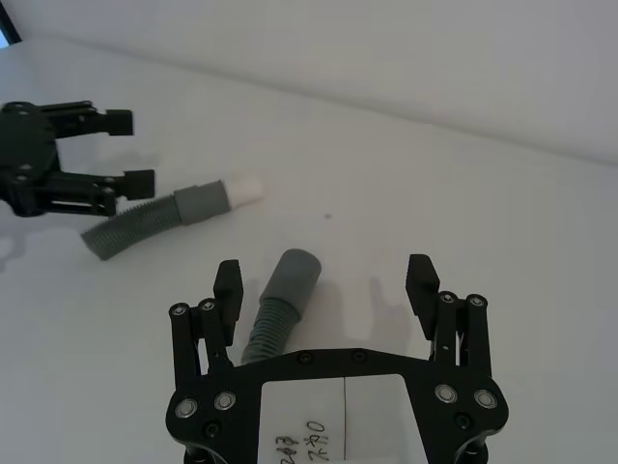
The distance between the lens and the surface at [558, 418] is 22 cm.
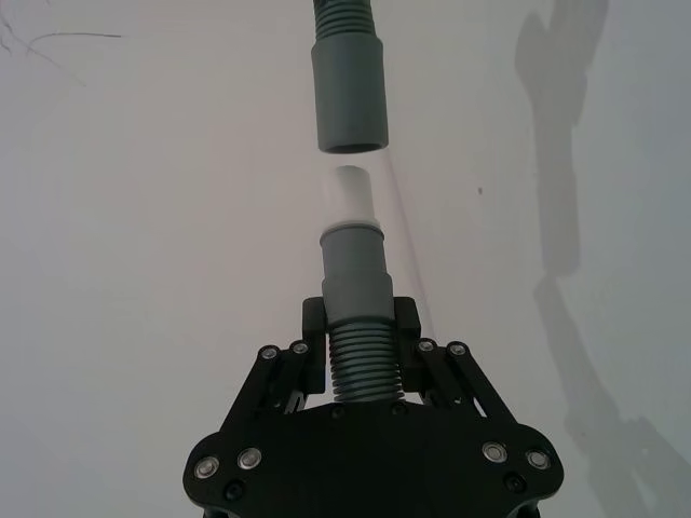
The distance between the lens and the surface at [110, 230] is 46 cm.
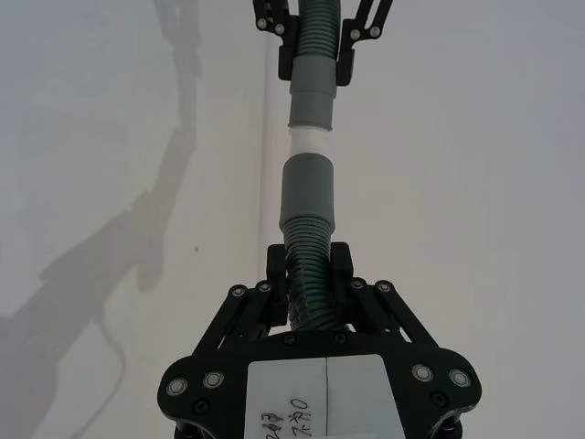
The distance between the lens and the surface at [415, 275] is 45 cm.
